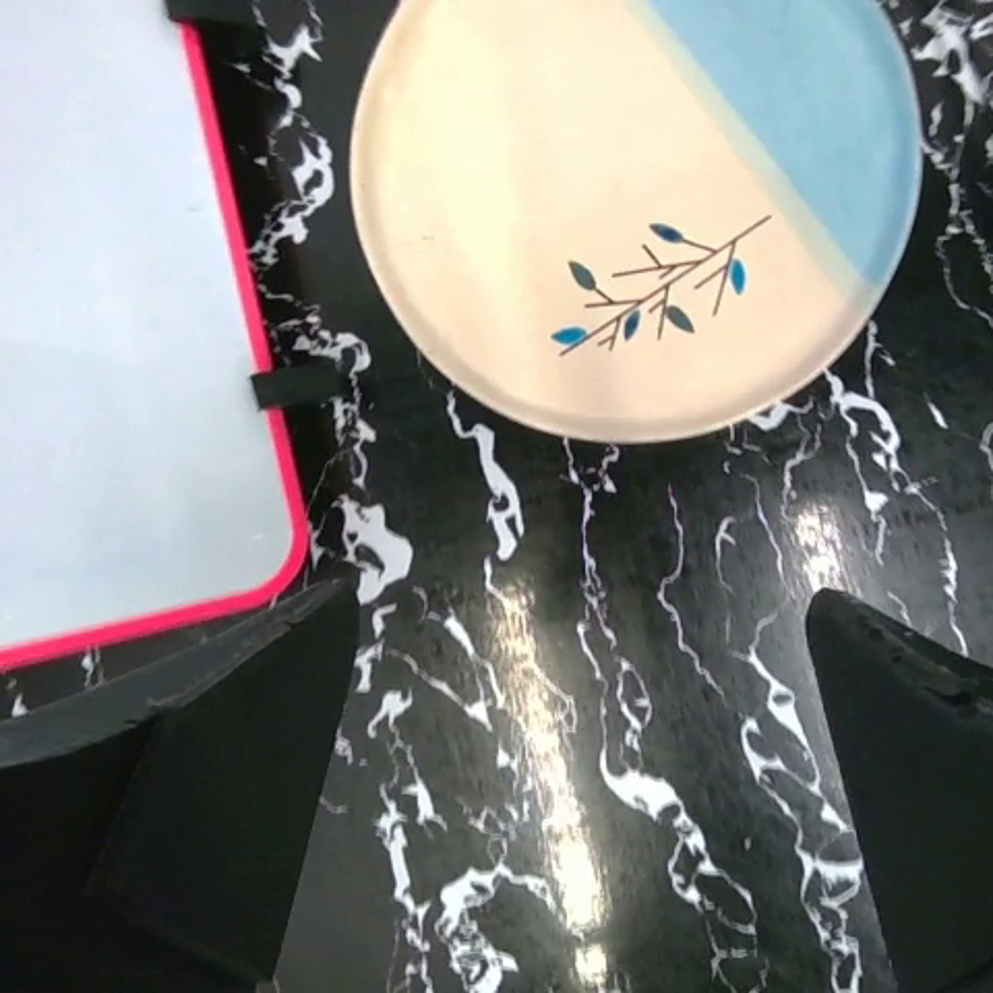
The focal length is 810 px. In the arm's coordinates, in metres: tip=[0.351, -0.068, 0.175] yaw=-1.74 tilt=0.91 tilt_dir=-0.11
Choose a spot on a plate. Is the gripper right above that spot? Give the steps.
Plate: at (636, 207)
Spot straight below the gripper: (614, 572)
Error right in the picture: about 0.007 m
Error up in the picture: about 0.137 m
Picture right, in the arm's axes = (cos(yaw), sin(yaw)) = (cos(-1.74), sin(-1.74)) = (-0.168, -0.986)
Picture up, in the arm's axes = (-sin(yaw), cos(yaw)) = (0.986, -0.168)
Move = error right * picture right + error up * picture up = 0.007 * (-0.168, -0.986) + 0.137 * (0.986, -0.168) = (0.134, -0.030) m
Goal = tip + move = (0.351, -0.068) + (0.134, -0.030) = (0.485, -0.098) m
Distance to move = sqrt(0.134^2 + (-0.030)^2) = 0.137 m
Lined up (within 0.02 m)? 0.137 >= 0.02, so no
